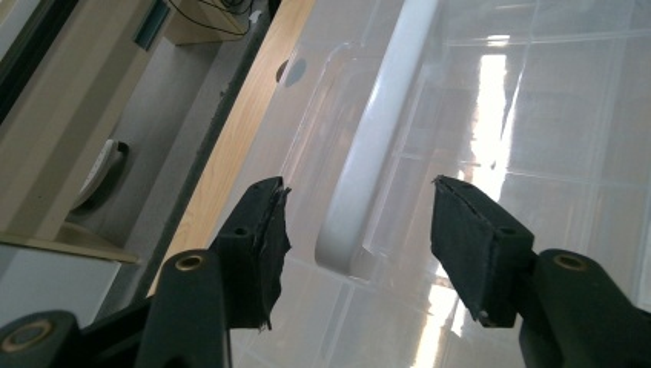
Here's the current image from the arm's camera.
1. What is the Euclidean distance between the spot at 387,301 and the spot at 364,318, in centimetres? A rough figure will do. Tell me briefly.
Estimated: 3 cm.
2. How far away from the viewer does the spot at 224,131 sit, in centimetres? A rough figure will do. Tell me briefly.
50 cm or so.
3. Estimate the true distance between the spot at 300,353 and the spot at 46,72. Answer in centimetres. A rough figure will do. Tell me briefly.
About 125 cm apart.
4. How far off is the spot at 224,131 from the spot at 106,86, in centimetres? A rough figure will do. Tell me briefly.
Best guess: 99 cm.
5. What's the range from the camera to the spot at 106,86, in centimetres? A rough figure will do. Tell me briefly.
About 120 cm.
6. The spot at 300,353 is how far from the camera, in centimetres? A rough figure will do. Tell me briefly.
Around 32 cm.
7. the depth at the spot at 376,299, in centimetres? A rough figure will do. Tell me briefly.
Depth: 31 cm.
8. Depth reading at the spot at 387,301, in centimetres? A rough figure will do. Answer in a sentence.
The camera is 30 cm from the spot at 387,301.
